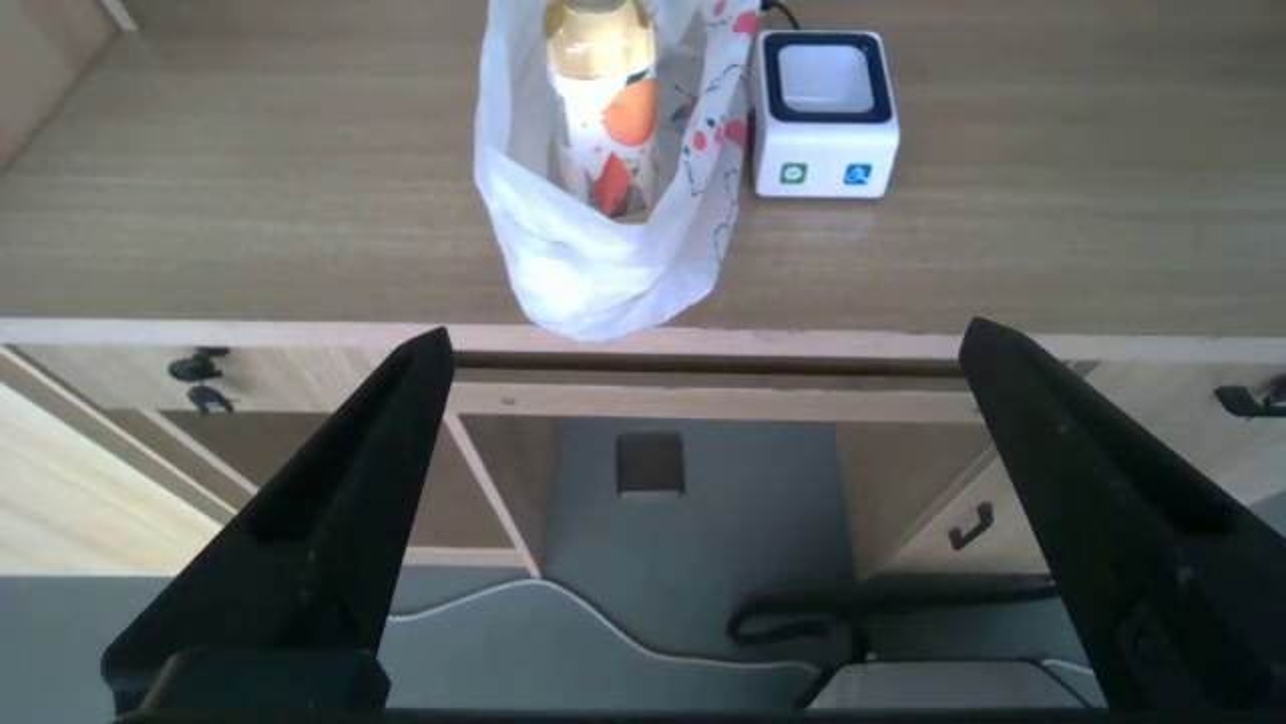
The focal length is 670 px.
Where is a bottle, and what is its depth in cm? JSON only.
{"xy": [599, 33], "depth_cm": 34.9}
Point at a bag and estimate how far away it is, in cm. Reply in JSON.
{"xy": [605, 274], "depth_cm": 34.7}
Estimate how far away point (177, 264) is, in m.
0.452
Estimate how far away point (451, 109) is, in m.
0.544
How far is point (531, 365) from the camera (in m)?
0.521
